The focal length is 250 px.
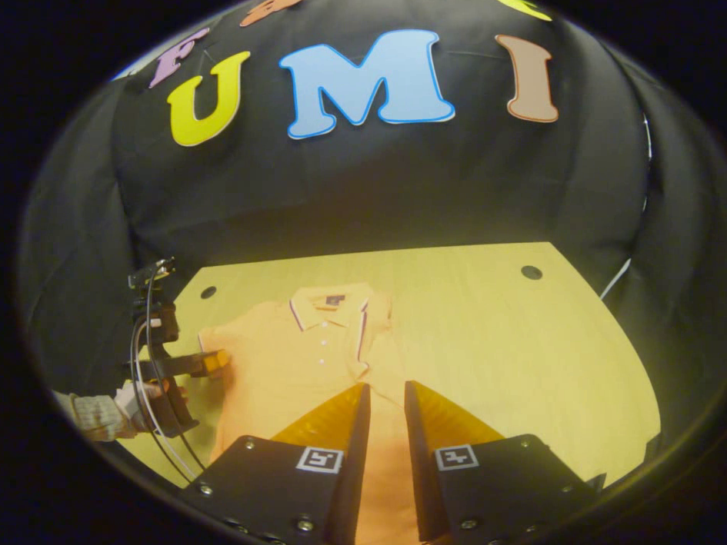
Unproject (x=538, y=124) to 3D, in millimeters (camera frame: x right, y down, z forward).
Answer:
(368, -375, 338)

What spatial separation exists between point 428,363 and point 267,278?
0.454 metres

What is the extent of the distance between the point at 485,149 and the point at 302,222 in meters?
0.465

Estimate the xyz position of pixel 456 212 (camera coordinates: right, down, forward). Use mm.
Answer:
(215, -161, 532)

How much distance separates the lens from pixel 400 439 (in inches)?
8.99

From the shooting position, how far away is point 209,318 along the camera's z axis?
1.585ft

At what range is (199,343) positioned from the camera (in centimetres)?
41.4

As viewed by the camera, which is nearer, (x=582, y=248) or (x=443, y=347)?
(x=443, y=347)

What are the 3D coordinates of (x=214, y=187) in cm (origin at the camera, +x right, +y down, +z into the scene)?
(-39.5, -25.0, 52.3)

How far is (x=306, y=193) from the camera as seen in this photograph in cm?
52.9

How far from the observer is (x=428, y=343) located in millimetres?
359

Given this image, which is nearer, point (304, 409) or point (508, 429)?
point (508, 429)

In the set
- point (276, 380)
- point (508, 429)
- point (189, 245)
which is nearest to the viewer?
point (508, 429)

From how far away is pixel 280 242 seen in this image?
0.634 meters

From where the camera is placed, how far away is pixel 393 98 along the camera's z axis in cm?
36.0

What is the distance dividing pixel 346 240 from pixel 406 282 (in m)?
0.209

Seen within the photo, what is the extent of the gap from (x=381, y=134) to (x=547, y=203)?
444mm

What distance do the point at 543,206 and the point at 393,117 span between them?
17.02 inches

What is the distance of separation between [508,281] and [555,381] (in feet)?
0.867

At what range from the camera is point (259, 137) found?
1.425 ft

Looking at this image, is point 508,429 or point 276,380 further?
point 276,380

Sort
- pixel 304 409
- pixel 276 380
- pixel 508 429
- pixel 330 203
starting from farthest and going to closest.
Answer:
pixel 330 203 → pixel 276 380 → pixel 304 409 → pixel 508 429

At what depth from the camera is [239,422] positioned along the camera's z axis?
0.856 feet
